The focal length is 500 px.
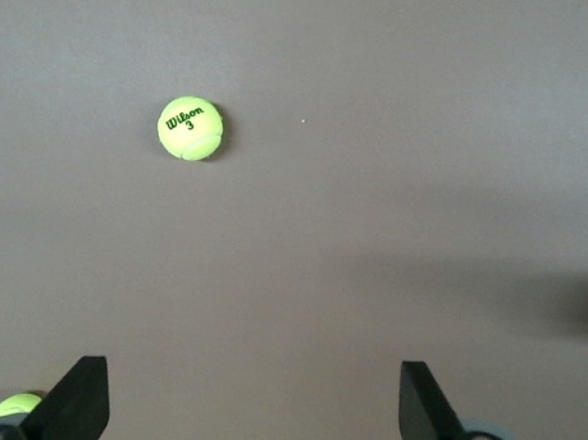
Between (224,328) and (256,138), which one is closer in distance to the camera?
(256,138)

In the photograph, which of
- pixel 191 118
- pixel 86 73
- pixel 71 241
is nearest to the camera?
pixel 191 118

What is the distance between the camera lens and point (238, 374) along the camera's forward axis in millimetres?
622

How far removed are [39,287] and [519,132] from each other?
1.970ft

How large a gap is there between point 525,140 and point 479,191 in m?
0.08

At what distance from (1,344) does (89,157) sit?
0.27 m

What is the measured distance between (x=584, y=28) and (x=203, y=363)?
0.59m

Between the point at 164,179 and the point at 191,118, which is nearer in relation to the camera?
the point at 191,118

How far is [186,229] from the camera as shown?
0.59m

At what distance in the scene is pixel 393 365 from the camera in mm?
614

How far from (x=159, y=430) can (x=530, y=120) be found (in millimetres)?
587

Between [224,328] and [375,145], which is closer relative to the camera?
[375,145]

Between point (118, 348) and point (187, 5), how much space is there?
1.379 feet

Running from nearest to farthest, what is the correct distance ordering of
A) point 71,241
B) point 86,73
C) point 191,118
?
point 191,118 → point 86,73 → point 71,241

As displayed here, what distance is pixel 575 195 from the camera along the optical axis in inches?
22.44

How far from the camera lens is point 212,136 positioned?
1.712ft

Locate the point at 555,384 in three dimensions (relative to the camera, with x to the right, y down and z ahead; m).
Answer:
(0.318, 0.200, 0.612)

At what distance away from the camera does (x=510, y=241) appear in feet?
1.91

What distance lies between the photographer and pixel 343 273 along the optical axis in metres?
0.59

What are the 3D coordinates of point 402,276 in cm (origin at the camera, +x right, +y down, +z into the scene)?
(12.9, 6.7, 59.3)

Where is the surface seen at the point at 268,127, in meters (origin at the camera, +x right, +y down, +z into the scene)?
(-0.030, -0.107, 0.566)

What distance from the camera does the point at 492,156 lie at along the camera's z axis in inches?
22.23

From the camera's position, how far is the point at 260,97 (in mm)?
560
